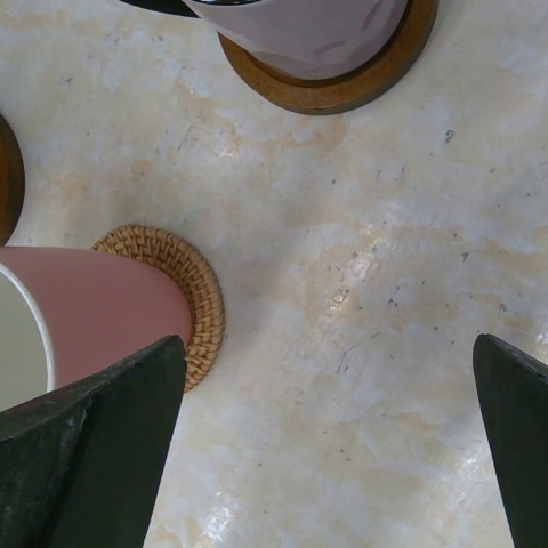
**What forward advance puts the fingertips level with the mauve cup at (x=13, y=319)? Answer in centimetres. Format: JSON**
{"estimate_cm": 4.6}

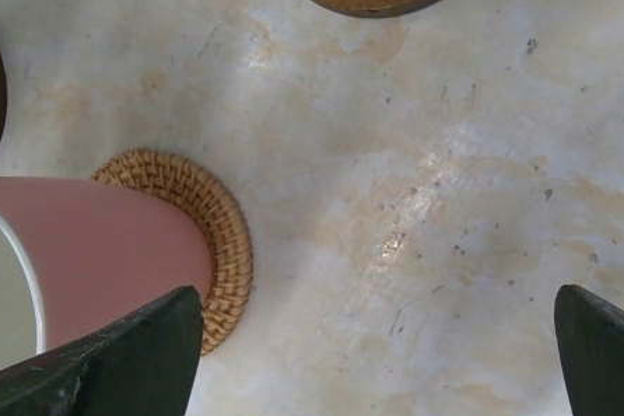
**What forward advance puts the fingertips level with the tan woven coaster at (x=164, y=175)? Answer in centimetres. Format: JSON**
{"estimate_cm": 10.8}

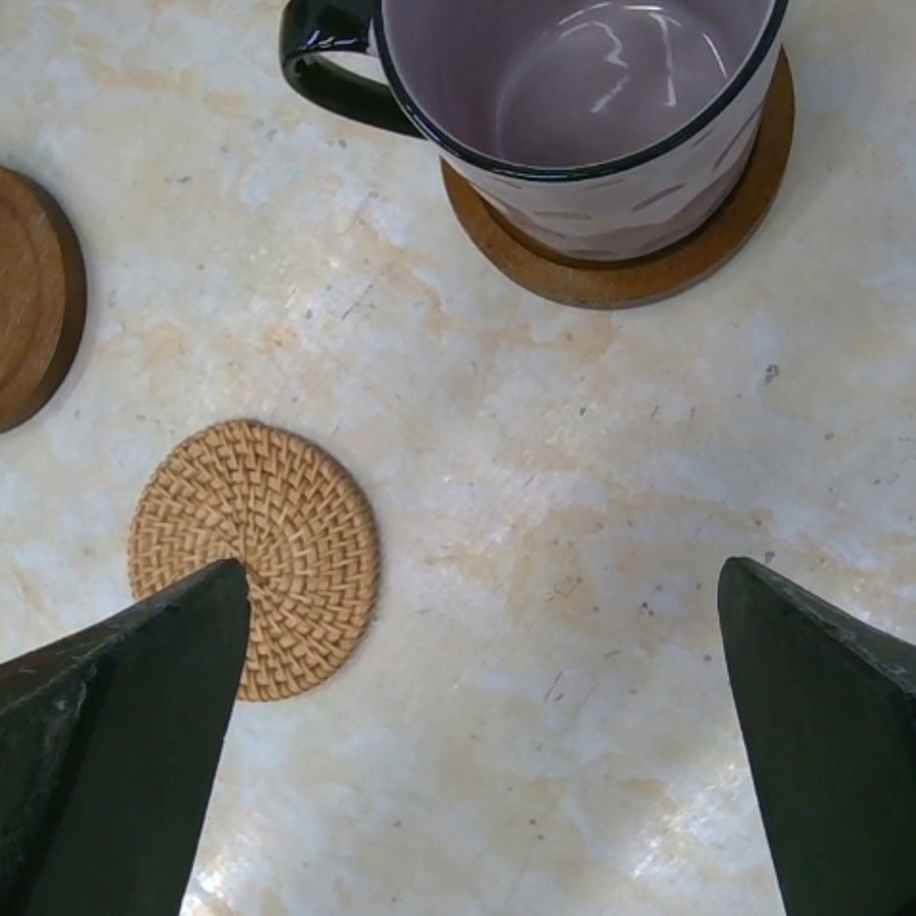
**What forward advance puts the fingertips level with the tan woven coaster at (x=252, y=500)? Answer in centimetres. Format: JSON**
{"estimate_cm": 9.8}

